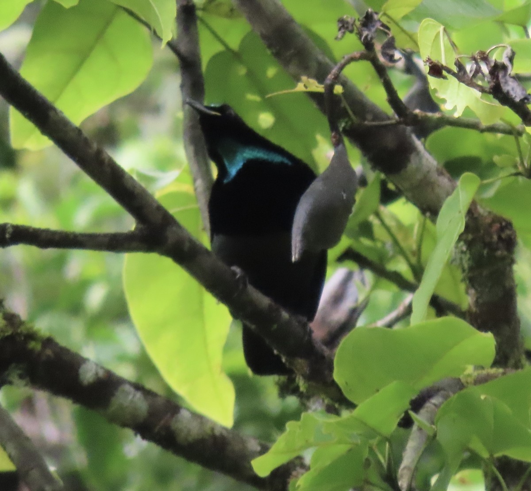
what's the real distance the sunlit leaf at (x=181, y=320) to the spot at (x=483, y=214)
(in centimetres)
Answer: 26.3 centimeters
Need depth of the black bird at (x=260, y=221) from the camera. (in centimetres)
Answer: 92.3 centimeters
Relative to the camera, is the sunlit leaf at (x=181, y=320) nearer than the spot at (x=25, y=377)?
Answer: no
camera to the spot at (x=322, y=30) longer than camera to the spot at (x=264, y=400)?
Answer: no
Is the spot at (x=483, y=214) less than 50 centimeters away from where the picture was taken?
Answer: no
